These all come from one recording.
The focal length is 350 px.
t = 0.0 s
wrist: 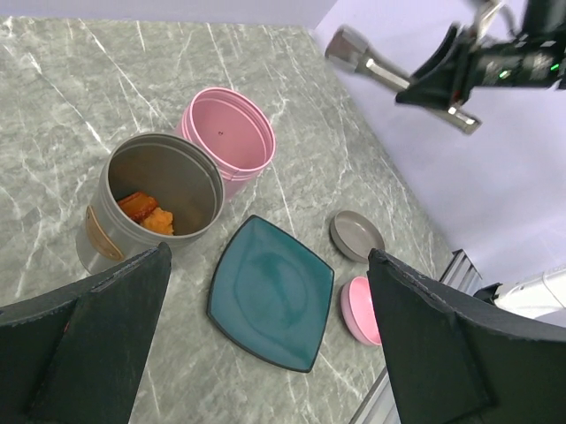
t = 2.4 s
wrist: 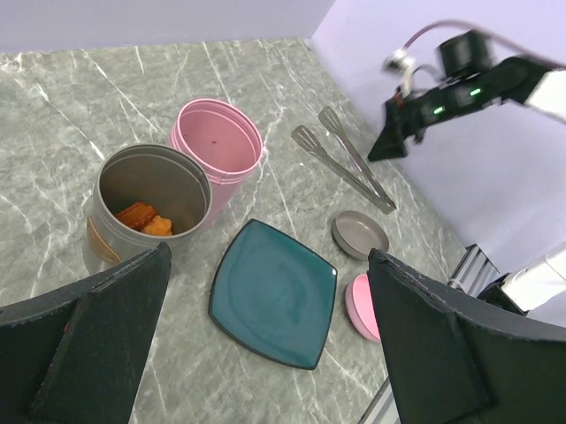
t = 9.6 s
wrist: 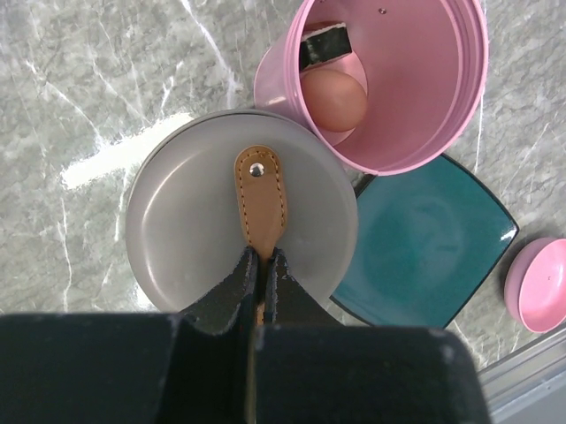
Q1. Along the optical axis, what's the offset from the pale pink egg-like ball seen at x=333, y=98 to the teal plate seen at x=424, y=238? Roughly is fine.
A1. 0.08 metres

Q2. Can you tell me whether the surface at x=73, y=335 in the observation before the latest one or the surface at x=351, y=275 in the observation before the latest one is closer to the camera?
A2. the surface at x=73, y=335 in the observation before the latest one

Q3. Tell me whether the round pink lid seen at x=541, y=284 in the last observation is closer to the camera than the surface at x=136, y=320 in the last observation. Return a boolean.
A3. false

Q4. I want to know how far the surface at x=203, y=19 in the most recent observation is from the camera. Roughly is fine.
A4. 0.28 metres

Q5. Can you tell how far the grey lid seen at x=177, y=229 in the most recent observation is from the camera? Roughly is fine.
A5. 0.14 metres

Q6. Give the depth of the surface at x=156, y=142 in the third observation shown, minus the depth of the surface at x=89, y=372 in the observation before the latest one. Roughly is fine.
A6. 0.21 metres

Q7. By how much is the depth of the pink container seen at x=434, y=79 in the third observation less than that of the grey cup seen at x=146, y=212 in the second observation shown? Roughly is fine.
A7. 0.20 metres

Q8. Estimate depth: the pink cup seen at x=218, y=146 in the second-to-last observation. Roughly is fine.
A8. 0.48 metres

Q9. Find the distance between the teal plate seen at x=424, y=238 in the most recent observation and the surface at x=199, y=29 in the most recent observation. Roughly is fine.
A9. 0.29 metres

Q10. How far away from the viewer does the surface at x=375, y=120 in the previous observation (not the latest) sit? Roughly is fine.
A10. 0.93 metres

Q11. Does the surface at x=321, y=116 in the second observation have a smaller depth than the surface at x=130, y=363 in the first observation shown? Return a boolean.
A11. false

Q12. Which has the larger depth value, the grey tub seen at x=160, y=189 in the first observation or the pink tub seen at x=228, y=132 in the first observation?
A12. the pink tub

